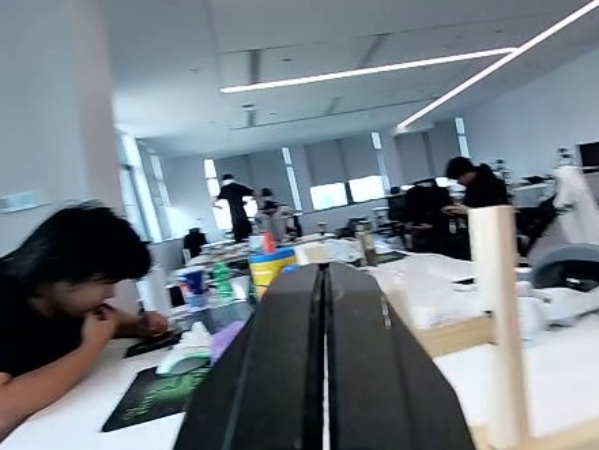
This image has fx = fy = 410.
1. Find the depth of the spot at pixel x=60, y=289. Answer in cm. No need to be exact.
94 cm.
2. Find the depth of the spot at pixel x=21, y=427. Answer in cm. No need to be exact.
70 cm.
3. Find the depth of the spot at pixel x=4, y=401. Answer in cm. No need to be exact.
73 cm.
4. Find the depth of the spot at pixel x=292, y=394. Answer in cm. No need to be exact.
6 cm.
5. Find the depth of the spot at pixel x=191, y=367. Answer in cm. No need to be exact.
81 cm.
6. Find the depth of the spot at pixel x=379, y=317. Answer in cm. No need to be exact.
7 cm.
